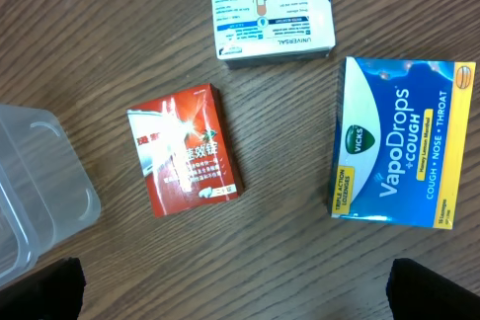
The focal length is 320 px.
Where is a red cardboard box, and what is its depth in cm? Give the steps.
Position in the image: (189, 169)
Endpoints: (170, 95), (198, 204)
Size in the image = sqrt((198 - 170)**2 + (204 - 95)**2) = 113 px
True size ~ 8.4 cm
Distance = focal length * true size / size in the image = 320 * 8.4 / 113 = 23.8 cm
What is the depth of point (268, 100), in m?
0.255
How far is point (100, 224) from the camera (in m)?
0.292
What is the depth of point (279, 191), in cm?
26.0
